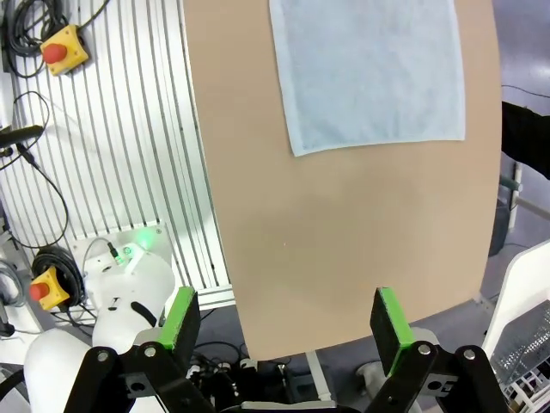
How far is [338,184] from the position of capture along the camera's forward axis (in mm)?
509

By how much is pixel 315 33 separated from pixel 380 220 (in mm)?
339

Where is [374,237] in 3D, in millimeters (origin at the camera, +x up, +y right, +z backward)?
(-46, 181, -557)

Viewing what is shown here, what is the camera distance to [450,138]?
1.678 ft

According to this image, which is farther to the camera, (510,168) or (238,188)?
(510,168)

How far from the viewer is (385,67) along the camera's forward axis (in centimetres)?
45.0

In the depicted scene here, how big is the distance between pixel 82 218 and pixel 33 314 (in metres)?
0.326

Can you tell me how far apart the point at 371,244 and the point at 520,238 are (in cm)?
211.7

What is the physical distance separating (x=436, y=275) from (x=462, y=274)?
0.293 feet

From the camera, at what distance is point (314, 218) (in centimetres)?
52.3

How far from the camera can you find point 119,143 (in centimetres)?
55.6

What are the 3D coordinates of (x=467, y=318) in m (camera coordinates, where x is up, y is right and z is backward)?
(-0.827, 1.495, -2.014)

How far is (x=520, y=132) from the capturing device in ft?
3.036

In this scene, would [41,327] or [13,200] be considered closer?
[13,200]

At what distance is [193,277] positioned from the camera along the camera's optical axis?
2.225ft

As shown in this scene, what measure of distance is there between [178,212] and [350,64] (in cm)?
43.3

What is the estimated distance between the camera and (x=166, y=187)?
23.65 inches

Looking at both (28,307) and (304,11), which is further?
(28,307)

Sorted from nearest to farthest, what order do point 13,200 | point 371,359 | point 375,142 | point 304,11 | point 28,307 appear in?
point 304,11 < point 375,142 < point 13,200 < point 28,307 < point 371,359

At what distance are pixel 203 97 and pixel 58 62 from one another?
30.8 cm

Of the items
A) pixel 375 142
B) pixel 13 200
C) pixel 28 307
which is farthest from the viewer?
pixel 28 307

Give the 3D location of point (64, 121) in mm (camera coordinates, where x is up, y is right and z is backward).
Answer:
(187, -438, -518)

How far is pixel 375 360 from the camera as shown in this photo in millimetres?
1933
